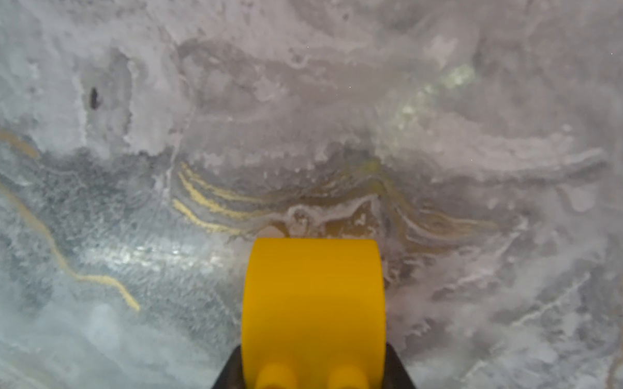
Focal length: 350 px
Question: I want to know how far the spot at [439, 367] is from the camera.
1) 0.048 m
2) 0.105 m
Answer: 2

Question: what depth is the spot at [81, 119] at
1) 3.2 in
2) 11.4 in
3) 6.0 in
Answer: 1

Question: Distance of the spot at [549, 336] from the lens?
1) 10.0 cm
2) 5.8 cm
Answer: 1

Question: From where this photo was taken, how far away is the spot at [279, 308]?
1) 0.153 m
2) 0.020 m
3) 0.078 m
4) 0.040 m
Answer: 3

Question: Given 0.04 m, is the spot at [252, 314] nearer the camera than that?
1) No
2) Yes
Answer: 1

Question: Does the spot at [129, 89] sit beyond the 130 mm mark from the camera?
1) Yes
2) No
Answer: 2

